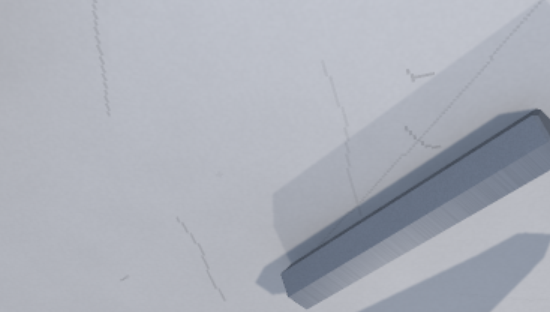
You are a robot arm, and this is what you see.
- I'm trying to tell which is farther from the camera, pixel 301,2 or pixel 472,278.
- pixel 472,278
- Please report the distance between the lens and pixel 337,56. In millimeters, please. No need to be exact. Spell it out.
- one hundred millimetres
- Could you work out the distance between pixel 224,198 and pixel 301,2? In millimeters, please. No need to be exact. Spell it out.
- thirty-nine millimetres
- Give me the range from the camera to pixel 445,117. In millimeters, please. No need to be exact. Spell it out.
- one hundred five millimetres
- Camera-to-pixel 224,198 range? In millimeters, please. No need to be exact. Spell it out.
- one hundred twenty millimetres
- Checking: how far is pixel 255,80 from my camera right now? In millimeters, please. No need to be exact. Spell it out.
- one hundred four millimetres
